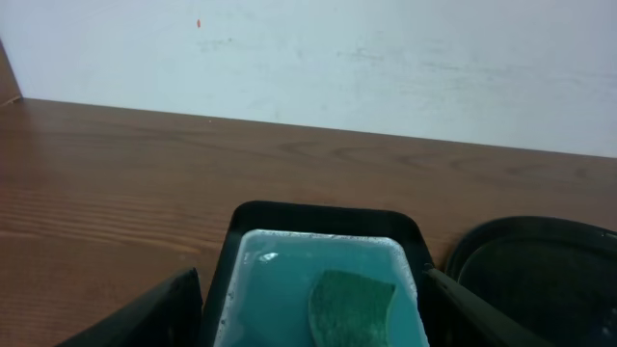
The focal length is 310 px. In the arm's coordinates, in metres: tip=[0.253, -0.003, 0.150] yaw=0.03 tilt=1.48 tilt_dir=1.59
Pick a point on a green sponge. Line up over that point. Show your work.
Green sponge: pixel (350, 300)
Spot straight below the gripper: below the picture
Gap right in the picture ~ 0.047 m
Gap up in the picture ~ 0.097 m
Picture right, in the arm's axes = (cos(yaw), sin(yaw)) = (cos(0.03), sin(0.03)) = (1.000, 0.030)
Picture up, in the arm's axes = (-sin(yaw), cos(yaw)) = (-0.030, 1.000)
Move = gap right * picture right + gap up * picture up = 0.047 * (1.000, 0.030) + 0.097 * (-0.030, 1.000) = (0.044, 0.098) m
Goal = tip + move = (0.253, -0.003) + (0.044, 0.098) = (0.297, 0.095) m
Length of the move = sqrt(0.044**2 + 0.098**2) = 0.107 m
Lined up to begin with (within 0.02 m)? 0.107 >= 0.02, so no
